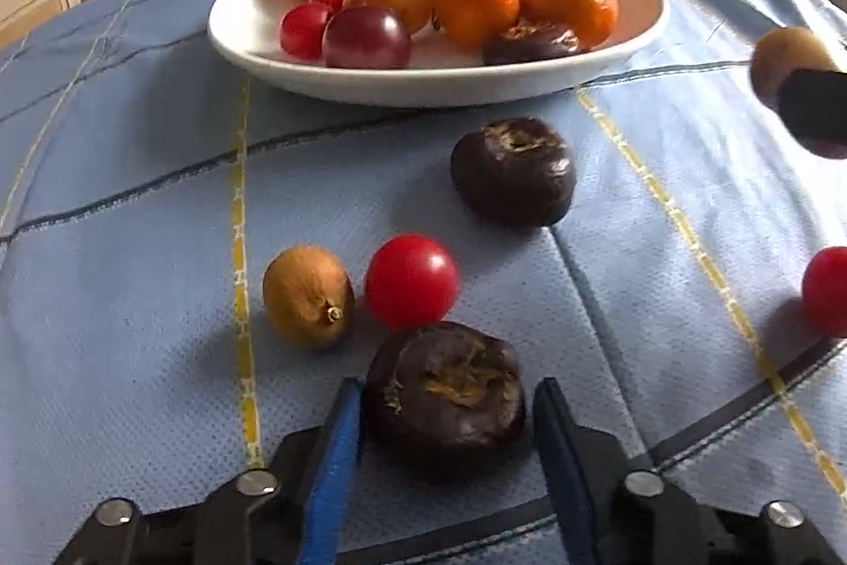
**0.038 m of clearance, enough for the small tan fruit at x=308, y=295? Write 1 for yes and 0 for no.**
1

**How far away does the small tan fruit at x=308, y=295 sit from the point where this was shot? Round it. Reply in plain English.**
About 0.13 m from the camera.

